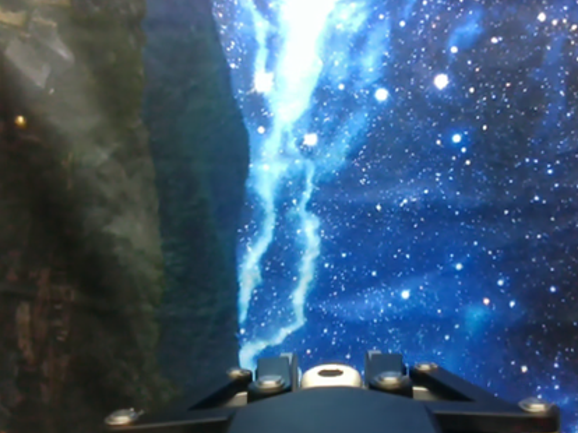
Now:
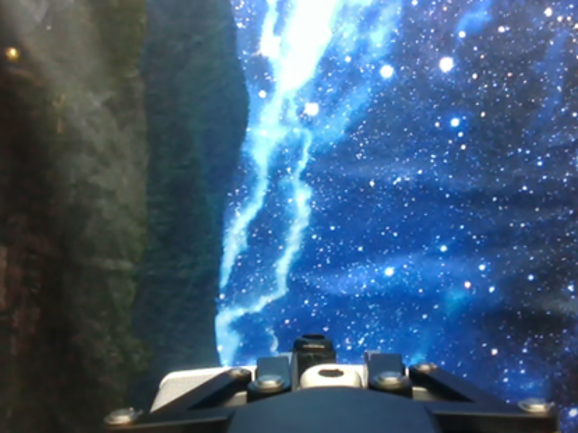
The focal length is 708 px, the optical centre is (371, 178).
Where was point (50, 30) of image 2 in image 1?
[54, 92]
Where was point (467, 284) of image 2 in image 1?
[485, 300]
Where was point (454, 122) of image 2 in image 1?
[455, 138]
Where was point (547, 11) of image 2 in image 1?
[541, 16]
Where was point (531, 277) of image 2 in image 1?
[553, 288]
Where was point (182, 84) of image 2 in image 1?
[183, 129]
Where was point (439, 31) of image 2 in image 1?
[430, 49]
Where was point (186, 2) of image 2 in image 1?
[179, 49]
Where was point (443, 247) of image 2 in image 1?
[458, 266]
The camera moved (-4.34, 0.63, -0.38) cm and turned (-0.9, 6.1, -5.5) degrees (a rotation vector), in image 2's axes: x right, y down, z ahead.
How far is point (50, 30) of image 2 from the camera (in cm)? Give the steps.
Same point in image 1: (54, 92)
Lens distortion: too large to triangulate
Depth by eye ≈ 39.0 cm
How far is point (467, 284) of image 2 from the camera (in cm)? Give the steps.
Same point in image 1: (485, 300)
Lens distortion: small
With the camera's turn undone = (485, 300) rotated by (0.9, -6.1, 5.5) degrees = (397, 294)
Disparity in x = 397 - 467 = -70 px
Pixels from centre = 397 - 371 = 26 px
Depth = (focal length * move right - pixels from centre * move ahead) / disparity = (708 * (-4.34) - 26 * (-0.38)) / (-70) = (-3072.72 - (-9.88)) / (-70) = -3062.84 / (-70) = 43.8 cm
